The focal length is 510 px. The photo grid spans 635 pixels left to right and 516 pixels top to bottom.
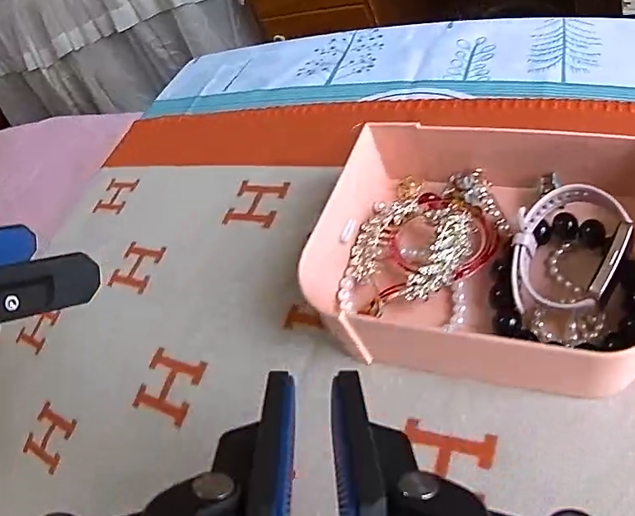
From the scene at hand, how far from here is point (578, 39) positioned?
36.4 cm

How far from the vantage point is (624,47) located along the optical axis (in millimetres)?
338

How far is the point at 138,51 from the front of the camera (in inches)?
55.33

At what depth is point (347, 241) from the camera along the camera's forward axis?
0.936ft

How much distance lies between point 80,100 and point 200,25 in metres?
0.681

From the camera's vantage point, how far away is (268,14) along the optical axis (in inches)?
49.76

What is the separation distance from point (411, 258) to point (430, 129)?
0.077m

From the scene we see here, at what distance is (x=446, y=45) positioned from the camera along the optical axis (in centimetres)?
42.2

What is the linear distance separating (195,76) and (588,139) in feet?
1.516

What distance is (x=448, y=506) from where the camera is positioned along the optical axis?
0.072 meters

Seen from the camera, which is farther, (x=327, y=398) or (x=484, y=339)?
(x=327, y=398)

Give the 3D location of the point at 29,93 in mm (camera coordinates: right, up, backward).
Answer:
(-1244, 711, -1863)

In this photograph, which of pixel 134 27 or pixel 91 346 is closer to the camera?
pixel 91 346

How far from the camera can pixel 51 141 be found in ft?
3.159

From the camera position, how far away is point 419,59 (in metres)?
0.421

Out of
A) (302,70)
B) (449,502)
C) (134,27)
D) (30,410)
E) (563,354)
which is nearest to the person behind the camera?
(449,502)

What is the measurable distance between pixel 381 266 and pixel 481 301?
60 mm

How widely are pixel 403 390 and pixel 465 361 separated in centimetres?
4.0

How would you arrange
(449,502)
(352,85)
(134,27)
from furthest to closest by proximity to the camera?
(134,27), (352,85), (449,502)

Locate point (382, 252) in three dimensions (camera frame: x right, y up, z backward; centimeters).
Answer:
(3.6, 0.3, -28.2)

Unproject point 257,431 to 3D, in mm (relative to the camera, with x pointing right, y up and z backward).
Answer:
(-12, -34, -95)

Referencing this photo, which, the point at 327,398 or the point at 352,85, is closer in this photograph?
the point at 327,398

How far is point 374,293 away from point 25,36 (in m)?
1.877
